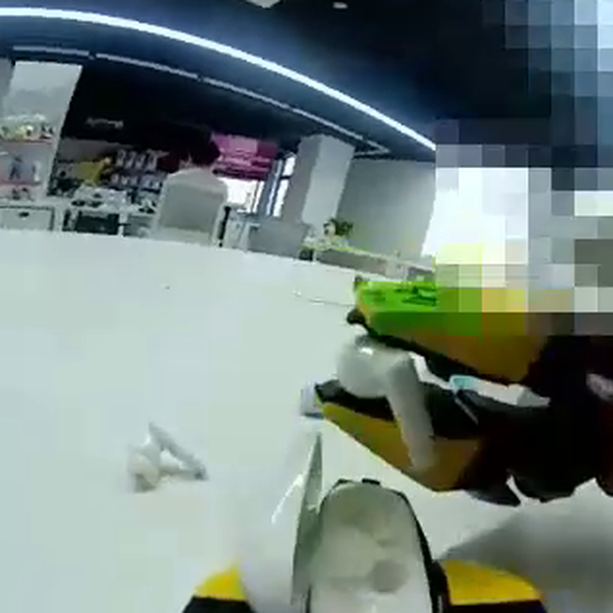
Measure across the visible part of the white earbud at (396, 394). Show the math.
Physical size ≈ 2.9 cm
Opposite edges: (350, 342), (433, 435)
Size in pixels = √((433 − 350)² + (435 − 342)²) = 125 px
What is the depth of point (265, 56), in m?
2.926
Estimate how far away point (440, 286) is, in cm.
8.9
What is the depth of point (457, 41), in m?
2.271
